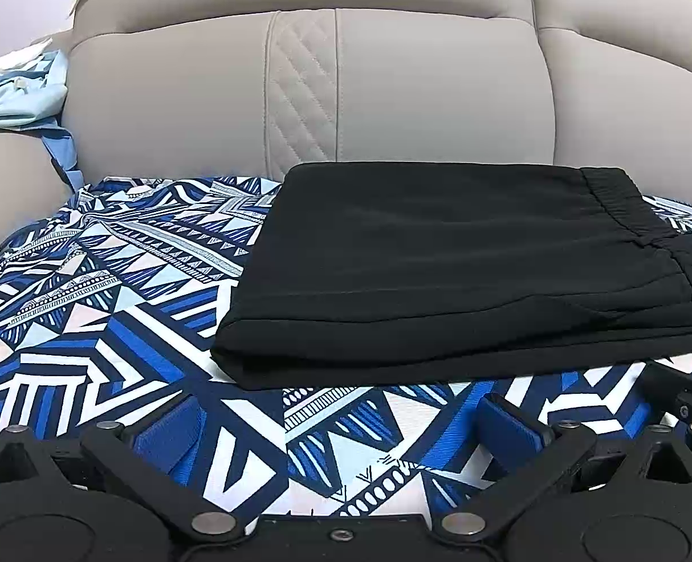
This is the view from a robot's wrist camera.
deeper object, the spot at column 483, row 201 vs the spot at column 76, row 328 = The spot at column 483, row 201
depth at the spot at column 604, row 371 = 0.168 m
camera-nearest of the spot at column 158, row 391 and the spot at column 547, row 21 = The spot at column 158, row 391
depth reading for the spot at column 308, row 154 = 0.480 m
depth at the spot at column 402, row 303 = 0.171 m
